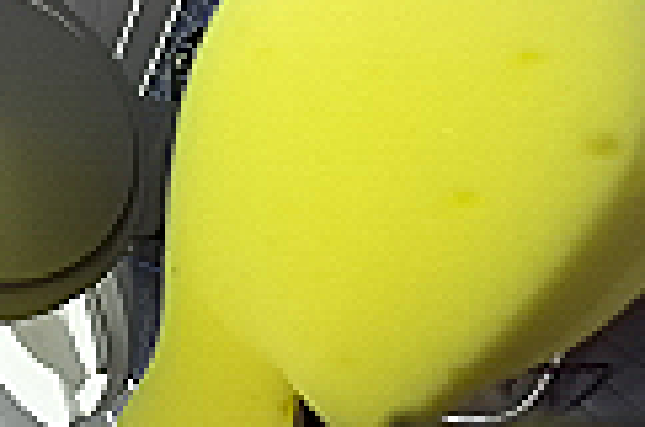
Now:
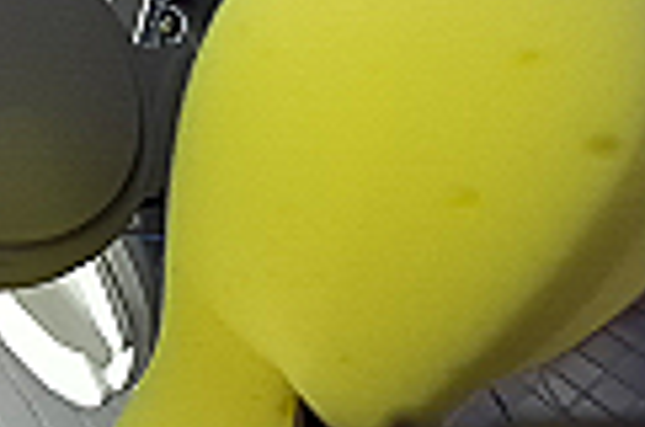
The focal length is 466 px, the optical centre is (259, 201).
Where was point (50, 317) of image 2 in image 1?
[30, 332]
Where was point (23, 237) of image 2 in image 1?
[8, 271]
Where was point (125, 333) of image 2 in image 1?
[100, 358]
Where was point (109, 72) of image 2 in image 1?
[109, 122]
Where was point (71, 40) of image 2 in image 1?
[78, 92]
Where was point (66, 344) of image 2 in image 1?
[42, 361]
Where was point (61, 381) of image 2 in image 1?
[31, 399]
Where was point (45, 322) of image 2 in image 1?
[24, 337]
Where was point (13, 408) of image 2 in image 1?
out of view
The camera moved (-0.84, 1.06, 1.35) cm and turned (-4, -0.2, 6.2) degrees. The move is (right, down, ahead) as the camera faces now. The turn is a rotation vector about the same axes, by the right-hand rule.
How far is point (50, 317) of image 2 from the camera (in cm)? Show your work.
Match in image 1: (30, 332)
Lens distortion: small
Corrected for the turn = (30, 332) rotated by (4, 0.2, -6.2) degrees = (50, 321)
Shift in y = 321 − 317 = 4 px, too small to triangulate
Depth ≈ 83.7 cm
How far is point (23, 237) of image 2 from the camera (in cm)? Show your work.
Match in image 1: (8, 271)
Lens distortion: small
Corrected for the turn = (8, 271) rotated by (4, 0.2, -6.2) degrees = (20, 264)
Shift in y = 264 − 237 = 27 px
Pixels from centre = 264 − 201 = 63 px
Depth = (focal length × move down − pixels from centre × move ahead) / shift = (466 × 1.06 − 63 × 1.35) / 27 = (493.96 − 85.05) / 27 = 408.91 / 27 = 15.1 cm
